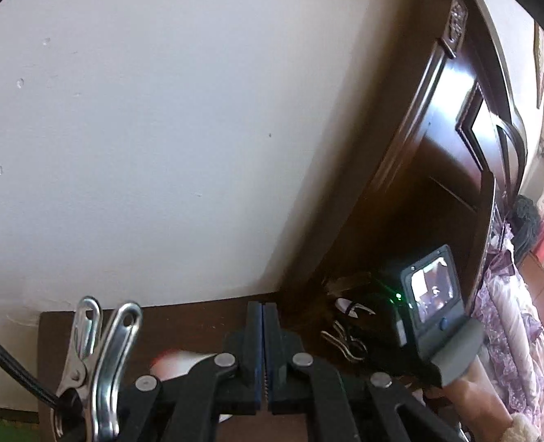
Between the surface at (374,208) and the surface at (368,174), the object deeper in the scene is the surface at (374,208).
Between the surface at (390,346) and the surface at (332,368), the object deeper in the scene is the surface at (390,346).
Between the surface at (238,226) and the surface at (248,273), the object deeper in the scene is the surface at (248,273).
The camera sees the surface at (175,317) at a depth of 23.8 cm.
